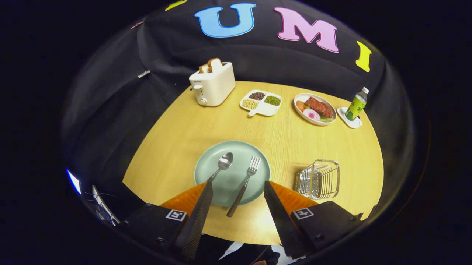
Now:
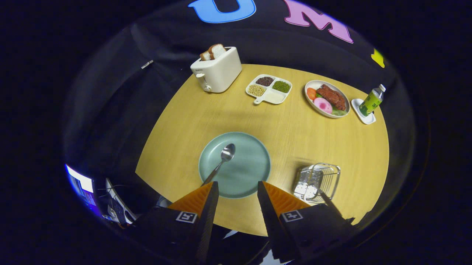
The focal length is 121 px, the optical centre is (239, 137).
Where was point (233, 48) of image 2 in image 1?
[229, 64]
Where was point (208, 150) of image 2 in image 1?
[204, 159]
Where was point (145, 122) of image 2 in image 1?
[136, 133]
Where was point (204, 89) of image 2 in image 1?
[200, 102]
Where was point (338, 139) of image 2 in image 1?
[330, 143]
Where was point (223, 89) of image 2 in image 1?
[218, 103]
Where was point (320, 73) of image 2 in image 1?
[307, 87]
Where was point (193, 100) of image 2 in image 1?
[187, 112]
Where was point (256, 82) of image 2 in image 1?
[249, 97]
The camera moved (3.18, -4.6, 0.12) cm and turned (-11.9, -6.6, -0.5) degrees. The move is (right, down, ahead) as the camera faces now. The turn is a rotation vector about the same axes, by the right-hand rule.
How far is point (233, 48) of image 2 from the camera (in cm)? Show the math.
Same point in image 1: (229, 64)
Lens distortion: too large to triangulate
Depth by eye ~ 36.7 cm
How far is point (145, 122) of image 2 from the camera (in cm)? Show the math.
Same point in image 1: (136, 133)
Lens distortion: too large to triangulate
Depth by eye ~ 65.5 cm
